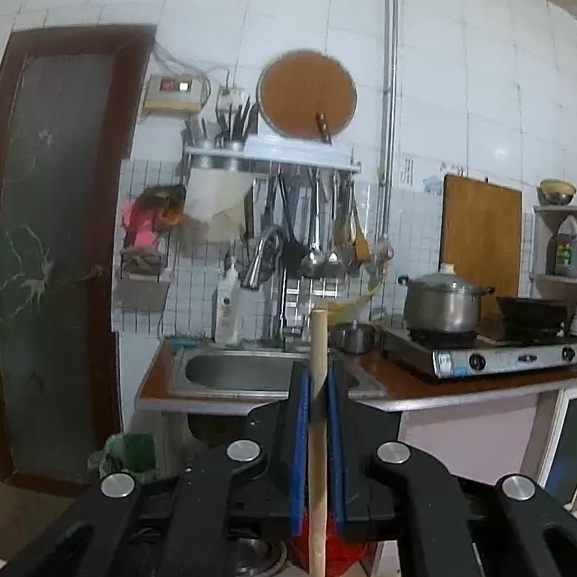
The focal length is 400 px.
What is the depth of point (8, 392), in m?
1.186
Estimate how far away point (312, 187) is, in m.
1.351
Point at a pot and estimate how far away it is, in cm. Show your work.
Pixel: (441, 302)
Edges: (405, 298), (481, 298)
Apparent span = 481 - 405 = 76 px
Actual span ~ 23.3 cm
Depth = focal length * actual span / apparent span = 400 * 23.3 / 76 = 122.6 cm
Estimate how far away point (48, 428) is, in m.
1.237
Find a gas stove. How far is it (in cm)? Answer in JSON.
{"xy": [485, 355], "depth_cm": 106.1}
